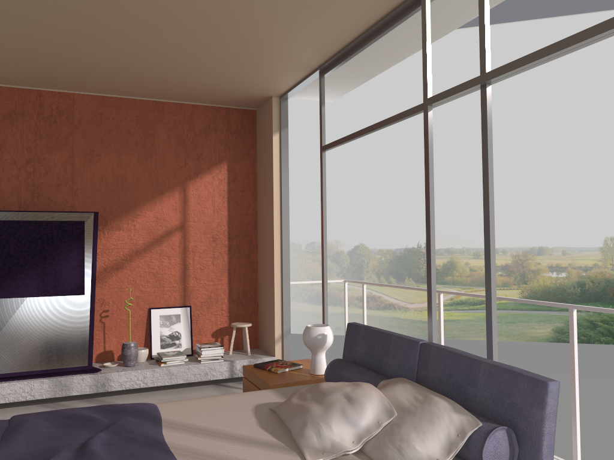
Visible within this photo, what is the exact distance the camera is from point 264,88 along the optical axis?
5.65m

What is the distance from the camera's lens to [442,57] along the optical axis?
22.0 meters

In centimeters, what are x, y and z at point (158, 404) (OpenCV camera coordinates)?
(-86, 101, 308)

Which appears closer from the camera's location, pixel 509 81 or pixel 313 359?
pixel 313 359

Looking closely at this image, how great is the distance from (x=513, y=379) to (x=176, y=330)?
4.41m

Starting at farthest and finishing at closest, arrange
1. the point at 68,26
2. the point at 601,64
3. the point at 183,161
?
the point at 601,64, the point at 183,161, the point at 68,26

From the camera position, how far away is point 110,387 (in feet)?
16.9

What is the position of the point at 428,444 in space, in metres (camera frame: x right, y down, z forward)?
(0.49, 0.87, 2.15)

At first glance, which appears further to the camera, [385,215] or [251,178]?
[385,215]

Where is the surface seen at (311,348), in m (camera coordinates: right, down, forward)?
(0.03, 0.83, 3.74)

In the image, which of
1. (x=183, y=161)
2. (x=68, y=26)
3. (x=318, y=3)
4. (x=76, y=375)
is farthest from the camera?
(x=183, y=161)

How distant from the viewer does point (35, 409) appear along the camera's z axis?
490 cm

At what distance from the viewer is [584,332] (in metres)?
20.2

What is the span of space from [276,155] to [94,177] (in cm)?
197

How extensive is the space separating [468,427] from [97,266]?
459 cm

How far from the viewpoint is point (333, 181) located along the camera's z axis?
23158 mm

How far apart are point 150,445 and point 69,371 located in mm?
3211

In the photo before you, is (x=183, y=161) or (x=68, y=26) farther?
(x=183, y=161)

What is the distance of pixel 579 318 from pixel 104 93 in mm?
19809

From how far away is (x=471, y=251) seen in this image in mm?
21448

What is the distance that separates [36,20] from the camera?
389cm

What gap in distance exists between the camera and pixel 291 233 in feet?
77.5

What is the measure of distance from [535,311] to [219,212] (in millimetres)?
17883
